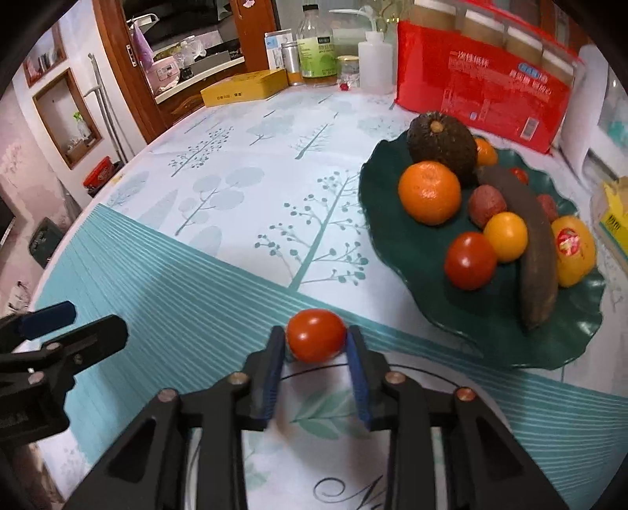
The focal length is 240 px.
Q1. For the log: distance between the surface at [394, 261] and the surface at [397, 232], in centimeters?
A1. ~3.0 centimeters

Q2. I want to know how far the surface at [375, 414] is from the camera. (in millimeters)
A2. ~66 millimeters

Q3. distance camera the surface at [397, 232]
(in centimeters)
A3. ~14.5 centimeters

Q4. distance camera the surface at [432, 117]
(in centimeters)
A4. ~13.1 centimeters

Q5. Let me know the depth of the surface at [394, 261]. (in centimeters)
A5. ~12.3 centimeters

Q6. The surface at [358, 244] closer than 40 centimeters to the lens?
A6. yes

